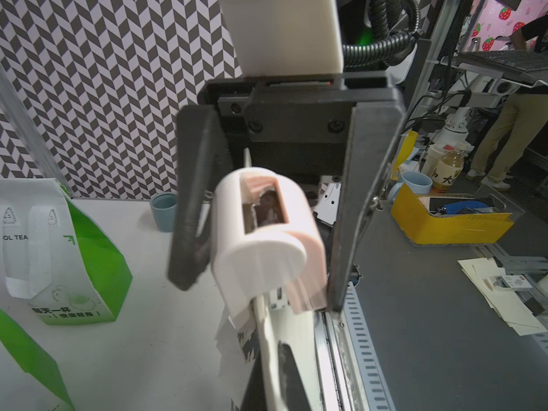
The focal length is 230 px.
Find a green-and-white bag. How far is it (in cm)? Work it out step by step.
Location: (61, 264)
Opposite edges: (19, 179), (89, 322)
Span in the image = √((89 − 19)² + (322 − 179)²) = 159 px
Physical span ≈ 25.3 cm
Distance = focal length × physical span ÷ span in the image = 230 × 25.3 ÷ 159 = 36.6 cm
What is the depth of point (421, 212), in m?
0.582
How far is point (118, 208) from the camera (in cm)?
65.5
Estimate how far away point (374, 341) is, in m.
0.435
